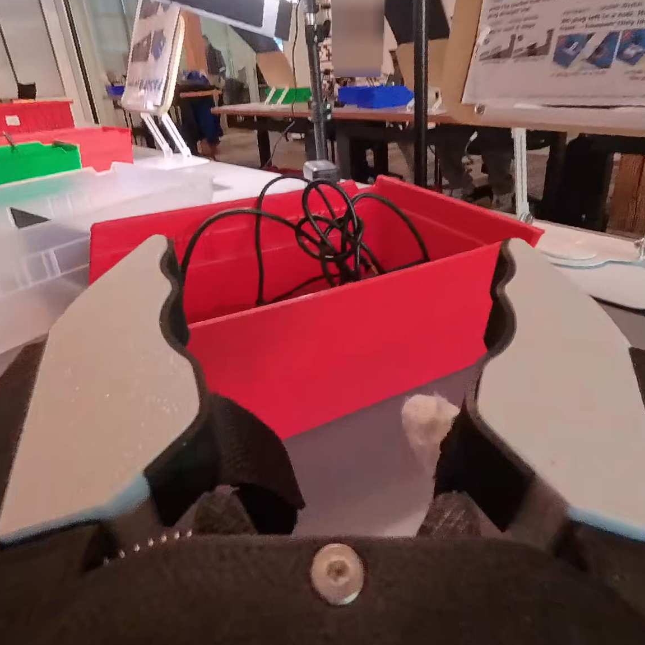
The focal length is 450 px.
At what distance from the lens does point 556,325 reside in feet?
0.297

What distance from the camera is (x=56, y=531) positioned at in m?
0.063

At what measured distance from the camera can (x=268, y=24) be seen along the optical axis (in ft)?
2.376

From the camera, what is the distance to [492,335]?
104mm

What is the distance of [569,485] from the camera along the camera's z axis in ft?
0.215

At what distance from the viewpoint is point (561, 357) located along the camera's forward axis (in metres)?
0.084

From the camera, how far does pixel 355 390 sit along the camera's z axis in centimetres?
29.8

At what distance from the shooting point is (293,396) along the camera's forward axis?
0.275 m

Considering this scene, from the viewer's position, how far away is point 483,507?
7.7 cm
